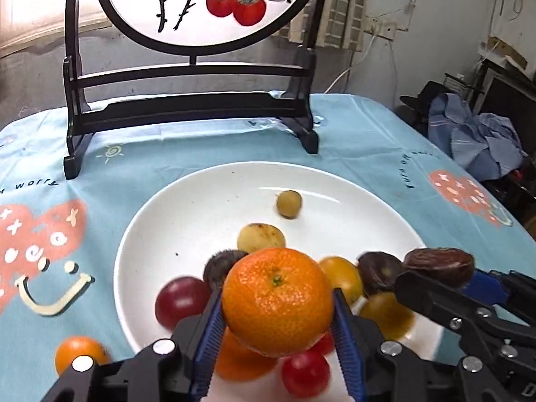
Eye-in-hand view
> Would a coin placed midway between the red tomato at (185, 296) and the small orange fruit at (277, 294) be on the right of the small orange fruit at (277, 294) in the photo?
no
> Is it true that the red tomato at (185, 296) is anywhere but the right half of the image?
yes
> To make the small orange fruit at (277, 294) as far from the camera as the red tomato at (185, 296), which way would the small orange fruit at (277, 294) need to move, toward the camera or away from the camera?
away from the camera
